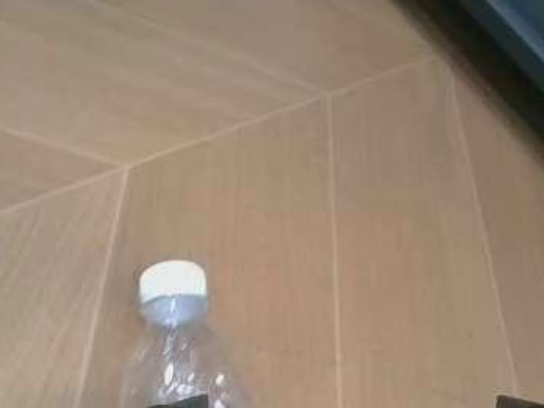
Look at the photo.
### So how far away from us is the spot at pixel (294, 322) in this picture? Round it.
That's 14 inches.

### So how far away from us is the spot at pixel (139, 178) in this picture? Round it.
That's 15 inches.

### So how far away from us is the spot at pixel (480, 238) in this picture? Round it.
That's 19 inches.

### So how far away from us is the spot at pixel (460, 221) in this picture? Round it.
That's 19 inches.

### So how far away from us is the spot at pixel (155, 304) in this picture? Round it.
That's 12 inches.

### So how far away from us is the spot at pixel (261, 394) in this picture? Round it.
That's 13 inches.

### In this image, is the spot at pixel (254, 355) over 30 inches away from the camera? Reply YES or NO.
NO

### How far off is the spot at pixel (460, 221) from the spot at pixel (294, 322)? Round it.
It comes to 8 inches.

